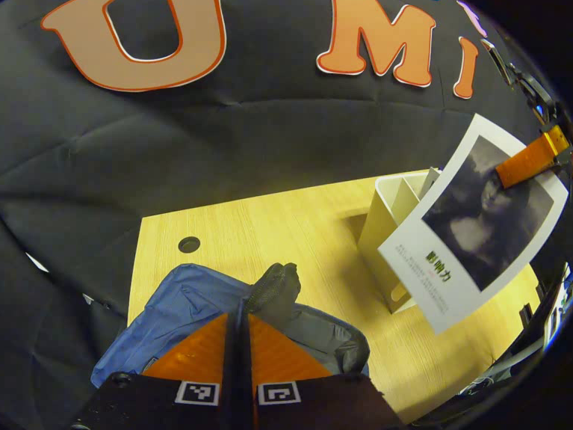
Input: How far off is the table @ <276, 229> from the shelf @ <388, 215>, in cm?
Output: roughly 28.0 cm
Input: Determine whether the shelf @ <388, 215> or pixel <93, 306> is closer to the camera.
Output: That would be the shelf @ <388, 215>.
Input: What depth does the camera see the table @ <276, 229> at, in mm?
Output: 592 mm or so.
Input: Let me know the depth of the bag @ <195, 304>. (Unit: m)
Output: I'd say 0.330 m.
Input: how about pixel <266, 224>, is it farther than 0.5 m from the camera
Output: yes
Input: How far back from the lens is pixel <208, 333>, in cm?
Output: That's 10.6 cm.
